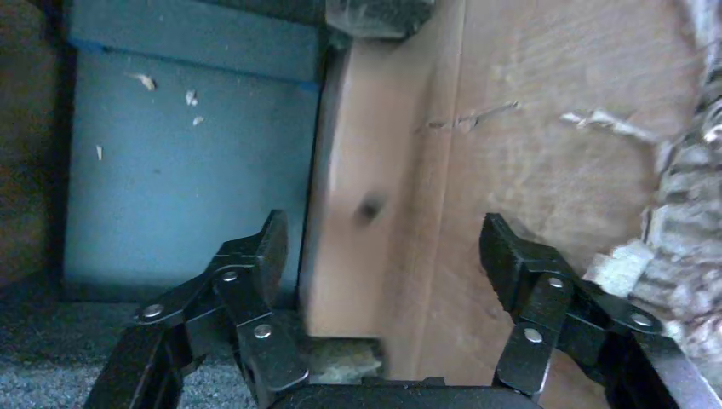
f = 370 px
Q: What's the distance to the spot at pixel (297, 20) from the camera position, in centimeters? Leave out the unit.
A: 26
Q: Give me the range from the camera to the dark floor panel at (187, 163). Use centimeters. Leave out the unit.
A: 27
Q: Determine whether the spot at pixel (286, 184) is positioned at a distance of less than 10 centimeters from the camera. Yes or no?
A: no
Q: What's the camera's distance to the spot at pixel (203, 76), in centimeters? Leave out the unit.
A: 27
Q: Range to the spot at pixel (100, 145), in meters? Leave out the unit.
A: 0.26
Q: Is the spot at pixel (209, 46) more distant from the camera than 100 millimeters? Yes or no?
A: yes
